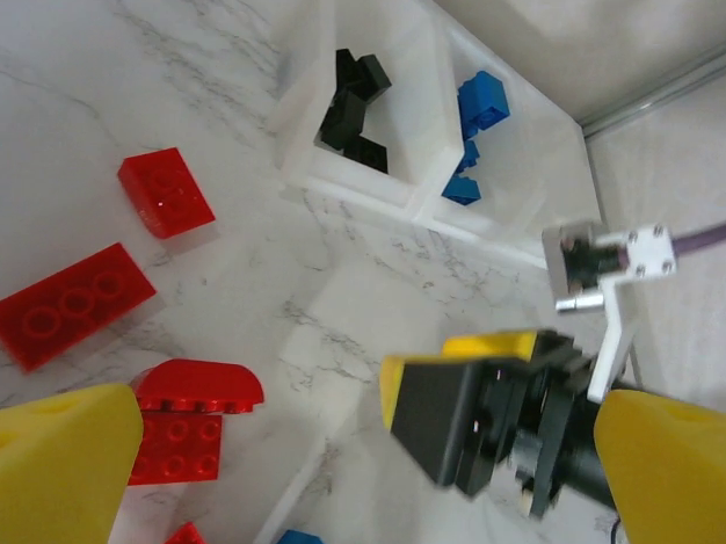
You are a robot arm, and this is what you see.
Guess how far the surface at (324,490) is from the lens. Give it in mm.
283 millimetres

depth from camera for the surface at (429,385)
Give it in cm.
20.0 centimetres

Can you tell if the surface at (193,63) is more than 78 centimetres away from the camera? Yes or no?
no

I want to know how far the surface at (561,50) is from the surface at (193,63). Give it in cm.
58.0 centimetres

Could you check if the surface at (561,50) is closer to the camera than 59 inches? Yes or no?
yes

